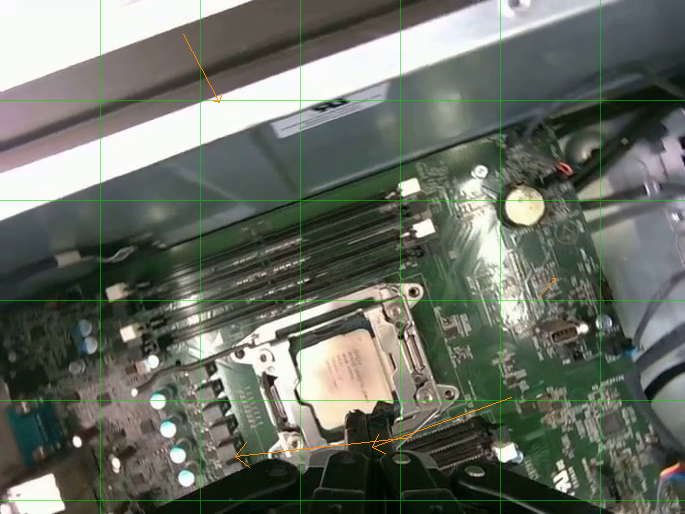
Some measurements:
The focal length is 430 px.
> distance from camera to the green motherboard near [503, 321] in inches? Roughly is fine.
9 inches.
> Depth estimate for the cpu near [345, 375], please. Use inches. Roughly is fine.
8 inches.
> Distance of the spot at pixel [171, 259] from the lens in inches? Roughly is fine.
9 inches.
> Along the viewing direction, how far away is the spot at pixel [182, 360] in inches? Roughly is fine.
9 inches.
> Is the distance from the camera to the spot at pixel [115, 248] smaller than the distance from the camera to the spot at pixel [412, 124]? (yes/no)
No.
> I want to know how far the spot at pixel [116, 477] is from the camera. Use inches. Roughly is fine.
9 inches.
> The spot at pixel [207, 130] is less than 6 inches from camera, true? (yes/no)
Yes.
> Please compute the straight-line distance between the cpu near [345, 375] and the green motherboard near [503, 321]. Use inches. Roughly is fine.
3 inches.
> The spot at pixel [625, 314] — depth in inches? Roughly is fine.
9 inches.
